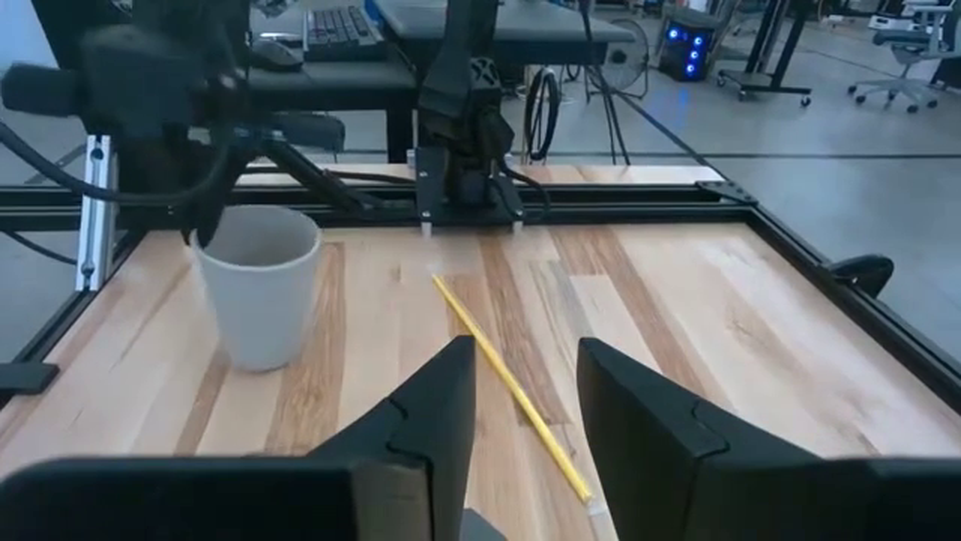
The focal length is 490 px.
Q1. gripper has to go left to reach the cup?
A1. yep

Q2. Give me the range from the camera to the cup. Reply in plain English.
A2. The cup appears at a camera distance of 34.2 centimetres.

